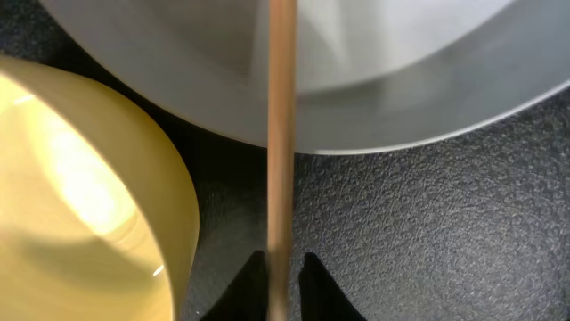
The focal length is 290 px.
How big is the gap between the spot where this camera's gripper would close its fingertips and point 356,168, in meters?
0.043

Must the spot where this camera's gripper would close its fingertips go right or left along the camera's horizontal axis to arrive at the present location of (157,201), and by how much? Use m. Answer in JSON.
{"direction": "left", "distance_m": 0.031}

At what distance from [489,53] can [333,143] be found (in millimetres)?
50

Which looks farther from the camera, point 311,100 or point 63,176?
point 63,176

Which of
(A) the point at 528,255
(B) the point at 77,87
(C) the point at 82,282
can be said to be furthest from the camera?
(C) the point at 82,282

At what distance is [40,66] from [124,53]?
0.021 metres

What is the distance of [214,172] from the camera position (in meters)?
0.113

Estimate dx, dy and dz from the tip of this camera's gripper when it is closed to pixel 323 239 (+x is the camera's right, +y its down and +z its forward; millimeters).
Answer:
(17, -3, 21)

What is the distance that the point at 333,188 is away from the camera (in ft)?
0.357

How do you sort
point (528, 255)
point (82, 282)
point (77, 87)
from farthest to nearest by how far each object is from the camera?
1. point (82, 282)
2. point (528, 255)
3. point (77, 87)

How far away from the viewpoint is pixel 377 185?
0.106 metres

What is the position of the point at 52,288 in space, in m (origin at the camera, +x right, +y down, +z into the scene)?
(-0.102, 0.057, 0.127)

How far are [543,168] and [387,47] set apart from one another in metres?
0.068

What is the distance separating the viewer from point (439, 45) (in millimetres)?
87

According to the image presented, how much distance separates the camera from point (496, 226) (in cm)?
10.5

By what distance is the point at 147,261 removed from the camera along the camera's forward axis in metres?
0.128

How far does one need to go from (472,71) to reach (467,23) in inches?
0.61

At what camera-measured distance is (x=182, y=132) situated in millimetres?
110

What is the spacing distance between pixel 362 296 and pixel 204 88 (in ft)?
0.343

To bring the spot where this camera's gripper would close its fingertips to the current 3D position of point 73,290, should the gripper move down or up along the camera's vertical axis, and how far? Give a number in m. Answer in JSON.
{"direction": "down", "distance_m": 0.024}

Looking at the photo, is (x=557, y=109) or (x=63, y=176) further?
(x=63, y=176)

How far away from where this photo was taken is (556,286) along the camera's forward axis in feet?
0.361

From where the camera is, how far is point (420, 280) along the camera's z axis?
0.116 m

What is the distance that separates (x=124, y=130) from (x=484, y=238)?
12.7cm

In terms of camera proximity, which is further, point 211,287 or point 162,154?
point 211,287

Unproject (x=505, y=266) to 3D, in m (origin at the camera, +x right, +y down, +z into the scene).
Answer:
(0.085, 0.041, 0.110)

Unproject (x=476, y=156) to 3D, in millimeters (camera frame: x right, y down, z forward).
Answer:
(67, -1, 98)
